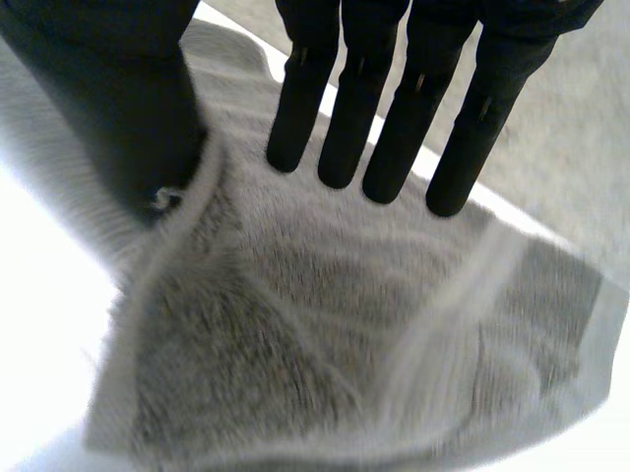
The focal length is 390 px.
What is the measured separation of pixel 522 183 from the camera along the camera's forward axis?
529 mm

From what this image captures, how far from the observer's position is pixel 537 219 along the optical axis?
0.53 metres

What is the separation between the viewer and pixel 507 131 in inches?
20.58

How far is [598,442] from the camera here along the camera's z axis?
19.9 cm

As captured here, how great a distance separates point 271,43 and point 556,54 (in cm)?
45.0

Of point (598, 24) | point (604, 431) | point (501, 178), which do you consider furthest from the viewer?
point (501, 178)

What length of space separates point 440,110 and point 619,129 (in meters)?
0.21

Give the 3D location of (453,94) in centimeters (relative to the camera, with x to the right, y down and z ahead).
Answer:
(20.1, -19.6, 54.7)

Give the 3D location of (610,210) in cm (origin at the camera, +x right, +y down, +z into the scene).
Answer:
(37.5, -2.8, 48.2)

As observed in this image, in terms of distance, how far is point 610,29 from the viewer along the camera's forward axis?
1.448 feet

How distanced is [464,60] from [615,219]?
0.931 feet

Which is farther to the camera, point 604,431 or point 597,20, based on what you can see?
point 597,20

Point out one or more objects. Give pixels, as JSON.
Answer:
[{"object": "towel", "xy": [295, 334]}]

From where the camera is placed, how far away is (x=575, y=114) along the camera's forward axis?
0.48 meters

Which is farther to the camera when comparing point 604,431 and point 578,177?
point 578,177

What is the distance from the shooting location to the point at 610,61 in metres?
0.45

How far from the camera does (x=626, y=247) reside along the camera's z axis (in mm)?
482

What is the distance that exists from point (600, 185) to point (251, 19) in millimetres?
617
